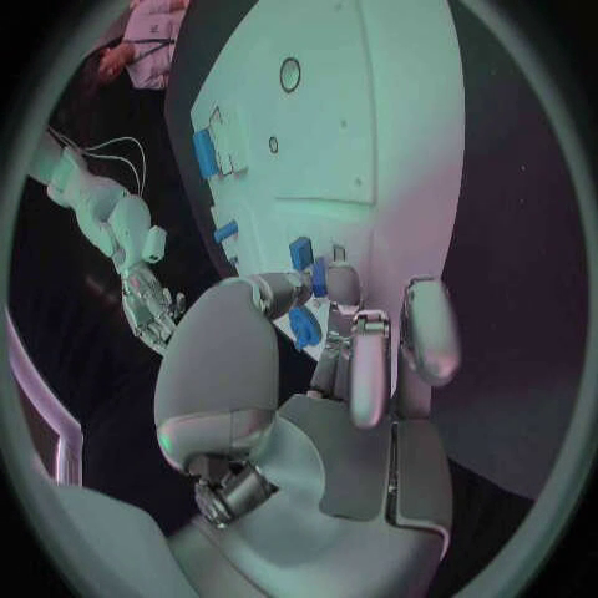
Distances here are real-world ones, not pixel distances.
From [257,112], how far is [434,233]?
165 millimetres

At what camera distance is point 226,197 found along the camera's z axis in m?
0.246

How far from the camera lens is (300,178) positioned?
12.6cm

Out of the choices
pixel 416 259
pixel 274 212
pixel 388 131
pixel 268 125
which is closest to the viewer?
pixel 388 131

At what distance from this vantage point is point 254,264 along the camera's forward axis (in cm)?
27.3

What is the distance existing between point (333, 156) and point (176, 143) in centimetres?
52.6

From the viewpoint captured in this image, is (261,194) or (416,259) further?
(261,194)

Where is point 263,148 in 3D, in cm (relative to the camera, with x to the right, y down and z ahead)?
(-3.6, -11.3, 13.7)

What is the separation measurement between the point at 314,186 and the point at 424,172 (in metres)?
0.078

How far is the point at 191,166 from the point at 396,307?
18.60 inches

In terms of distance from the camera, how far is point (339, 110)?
0.078 meters

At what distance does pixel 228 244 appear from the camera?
30.5 centimetres

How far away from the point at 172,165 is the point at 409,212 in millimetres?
646

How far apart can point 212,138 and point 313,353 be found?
1.004 feet

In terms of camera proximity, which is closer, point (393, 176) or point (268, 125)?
point (393, 176)

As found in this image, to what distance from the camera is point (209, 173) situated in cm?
20.0

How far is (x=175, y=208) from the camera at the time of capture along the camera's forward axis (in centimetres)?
47.8

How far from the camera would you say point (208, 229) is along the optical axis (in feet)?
1.382

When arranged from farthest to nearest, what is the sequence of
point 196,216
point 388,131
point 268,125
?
point 196,216
point 268,125
point 388,131

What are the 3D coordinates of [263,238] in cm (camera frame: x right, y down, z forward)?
(-5.1, -6.4, 22.1)

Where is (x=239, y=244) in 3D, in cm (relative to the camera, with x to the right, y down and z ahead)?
(-10.3, -7.1, 27.0)

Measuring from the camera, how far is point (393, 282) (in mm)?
118

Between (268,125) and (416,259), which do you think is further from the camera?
(268,125)
